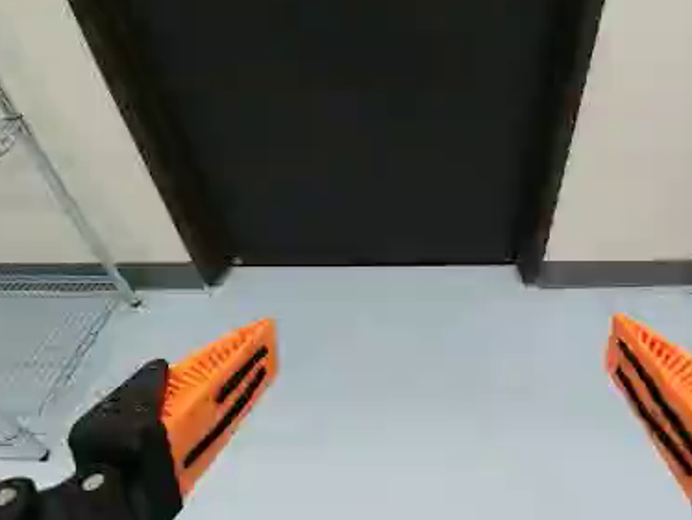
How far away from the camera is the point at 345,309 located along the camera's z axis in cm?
127.7

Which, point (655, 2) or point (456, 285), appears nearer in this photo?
point (655, 2)

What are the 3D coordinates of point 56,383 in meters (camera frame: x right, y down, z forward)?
(-0.670, 0.288, 1.210)

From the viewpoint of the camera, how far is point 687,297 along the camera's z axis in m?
1.12

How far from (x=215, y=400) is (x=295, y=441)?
0.95m

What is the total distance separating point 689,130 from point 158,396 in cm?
112.7

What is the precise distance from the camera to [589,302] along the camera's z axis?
1.17m

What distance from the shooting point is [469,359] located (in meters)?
1.10

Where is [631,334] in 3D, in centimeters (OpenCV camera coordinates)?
(10.5, 2.8, 14.8)

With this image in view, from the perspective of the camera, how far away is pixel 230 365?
0.16m

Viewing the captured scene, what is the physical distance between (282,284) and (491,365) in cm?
65.7

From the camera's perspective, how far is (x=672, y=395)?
0.12m

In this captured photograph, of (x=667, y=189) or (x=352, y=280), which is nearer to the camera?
(x=667, y=189)

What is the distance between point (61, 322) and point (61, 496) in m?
1.45

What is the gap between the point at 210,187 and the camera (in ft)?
4.18

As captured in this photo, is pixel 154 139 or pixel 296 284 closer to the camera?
pixel 154 139

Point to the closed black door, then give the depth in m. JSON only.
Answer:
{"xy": [326, 43], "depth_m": 0.942}

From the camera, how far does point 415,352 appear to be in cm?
114.5
